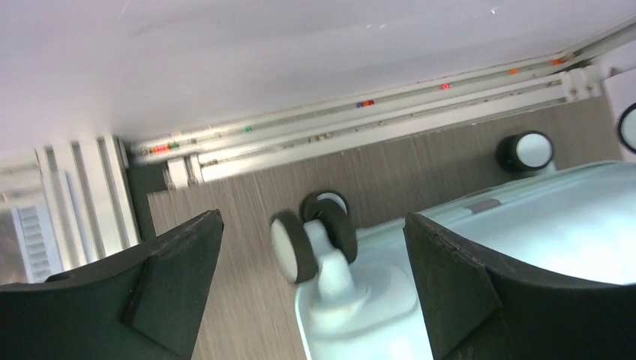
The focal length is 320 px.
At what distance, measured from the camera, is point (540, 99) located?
0.512 metres

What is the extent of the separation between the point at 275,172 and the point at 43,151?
28.4cm

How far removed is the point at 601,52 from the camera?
499 millimetres

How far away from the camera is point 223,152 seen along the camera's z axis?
450mm

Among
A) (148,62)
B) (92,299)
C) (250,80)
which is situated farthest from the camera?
(250,80)

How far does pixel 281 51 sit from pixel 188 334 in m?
0.244

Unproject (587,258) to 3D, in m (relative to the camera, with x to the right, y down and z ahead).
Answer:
(0.185, 0.053, 0.220)

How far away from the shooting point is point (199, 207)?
1.363 ft

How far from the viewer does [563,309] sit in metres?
0.054

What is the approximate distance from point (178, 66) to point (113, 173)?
0.215 metres

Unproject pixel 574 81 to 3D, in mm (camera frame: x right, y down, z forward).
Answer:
(418, -162, 523)

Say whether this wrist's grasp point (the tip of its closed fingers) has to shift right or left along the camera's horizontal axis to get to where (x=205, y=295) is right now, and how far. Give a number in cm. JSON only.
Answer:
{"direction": "left", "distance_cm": 4.2}

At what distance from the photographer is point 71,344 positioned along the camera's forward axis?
0.200ft

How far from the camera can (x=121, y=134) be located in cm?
41.0

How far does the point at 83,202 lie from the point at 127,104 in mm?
161

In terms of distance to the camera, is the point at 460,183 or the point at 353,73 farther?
the point at 460,183

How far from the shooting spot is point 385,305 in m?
0.204

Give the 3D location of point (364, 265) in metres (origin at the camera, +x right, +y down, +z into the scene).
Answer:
(0.035, 0.063, 0.240)

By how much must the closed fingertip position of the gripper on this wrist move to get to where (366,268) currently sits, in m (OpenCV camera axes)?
(0.038, 0.045, 0.084)

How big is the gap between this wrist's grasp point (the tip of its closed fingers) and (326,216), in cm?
8.5

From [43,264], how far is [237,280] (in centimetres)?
23.0

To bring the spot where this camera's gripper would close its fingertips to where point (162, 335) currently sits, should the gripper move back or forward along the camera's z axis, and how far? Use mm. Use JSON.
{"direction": "back", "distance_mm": 56}

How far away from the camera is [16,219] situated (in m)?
0.383

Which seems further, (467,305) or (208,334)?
(208,334)

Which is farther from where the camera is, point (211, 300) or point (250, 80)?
point (211, 300)

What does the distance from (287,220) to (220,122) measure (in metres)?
0.279

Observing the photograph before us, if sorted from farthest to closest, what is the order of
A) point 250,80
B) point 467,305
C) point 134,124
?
point 134,124 > point 250,80 > point 467,305
